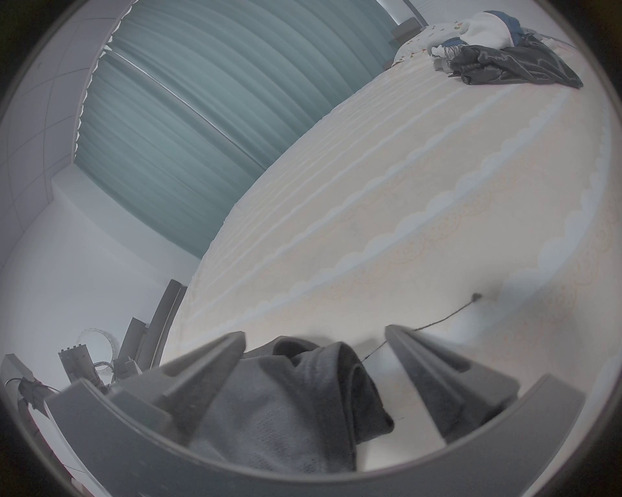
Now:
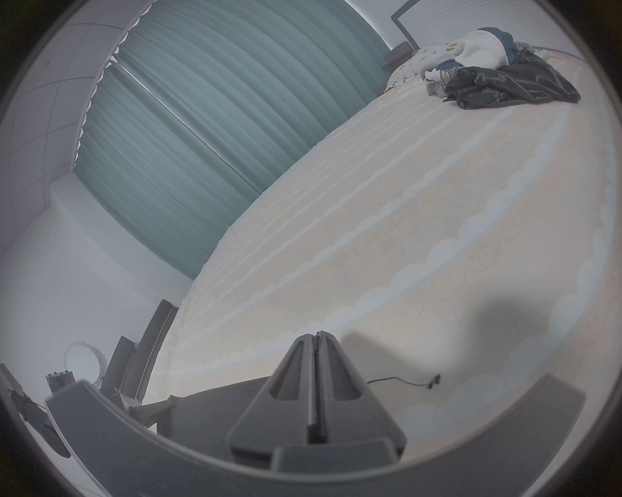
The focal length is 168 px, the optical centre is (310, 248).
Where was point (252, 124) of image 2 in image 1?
[256, 100]
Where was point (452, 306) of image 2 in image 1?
[450, 244]
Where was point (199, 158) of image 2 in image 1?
[203, 137]
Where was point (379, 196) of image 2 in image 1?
[384, 160]
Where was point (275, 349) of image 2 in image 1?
[288, 298]
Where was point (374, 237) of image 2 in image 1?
[380, 194]
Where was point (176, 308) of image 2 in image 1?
[185, 286]
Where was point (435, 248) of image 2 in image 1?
[434, 199]
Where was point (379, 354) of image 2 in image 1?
[386, 287]
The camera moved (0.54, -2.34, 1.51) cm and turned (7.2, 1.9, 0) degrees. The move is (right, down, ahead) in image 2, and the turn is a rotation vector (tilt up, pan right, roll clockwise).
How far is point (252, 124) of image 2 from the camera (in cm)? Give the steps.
Match in image 1: (256, 100)
Lens distortion: too large to triangulate
Depth by eye: about 112.1 cm
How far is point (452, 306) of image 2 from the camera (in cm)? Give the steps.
Match in image 1: (450, 244)
Lens distortion: too large to triangulate
Depth by eye: about 7.1 cm
